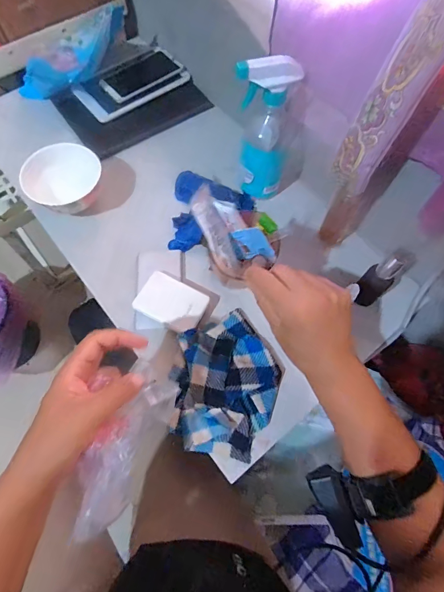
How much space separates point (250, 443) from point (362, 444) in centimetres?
15.8

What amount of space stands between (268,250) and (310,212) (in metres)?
0.270

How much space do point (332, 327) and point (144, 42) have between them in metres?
0.774

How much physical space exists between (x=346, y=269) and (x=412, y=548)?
0.355m

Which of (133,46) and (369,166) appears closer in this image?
(369,166)

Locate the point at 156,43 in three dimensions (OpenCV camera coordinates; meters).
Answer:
(-0.140, -0.541, 0.766)

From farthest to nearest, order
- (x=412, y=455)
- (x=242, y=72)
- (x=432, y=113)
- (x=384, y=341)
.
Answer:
(x=384, y=341)
(x=242, y=72)
(x=432, y=113)
(x=412, y=455)

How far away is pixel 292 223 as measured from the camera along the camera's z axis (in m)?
0.599

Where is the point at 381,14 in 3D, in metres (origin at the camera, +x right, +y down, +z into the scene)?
(0.172, -0.303, 0.384)

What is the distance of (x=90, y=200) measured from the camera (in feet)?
1.825

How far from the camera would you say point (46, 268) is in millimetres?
1246

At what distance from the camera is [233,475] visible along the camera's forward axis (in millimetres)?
441

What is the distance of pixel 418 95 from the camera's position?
1.042 ft

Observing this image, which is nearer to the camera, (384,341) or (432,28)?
(432,28)

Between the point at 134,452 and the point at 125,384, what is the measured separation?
6.9 centimetres

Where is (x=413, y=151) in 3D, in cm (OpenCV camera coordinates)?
(23.0, -17.3, 42.8)

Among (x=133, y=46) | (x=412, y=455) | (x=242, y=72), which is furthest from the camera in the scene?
(x=133, y=46)

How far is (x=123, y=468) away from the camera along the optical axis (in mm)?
341

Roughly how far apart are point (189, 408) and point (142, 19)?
789 millimetres

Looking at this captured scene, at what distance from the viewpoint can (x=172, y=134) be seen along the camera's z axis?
0.714 meters

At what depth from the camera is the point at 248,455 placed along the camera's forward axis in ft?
1.468

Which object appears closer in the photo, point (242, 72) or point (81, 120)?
point (242, 72)

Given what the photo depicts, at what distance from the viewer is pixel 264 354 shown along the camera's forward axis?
49.0cm
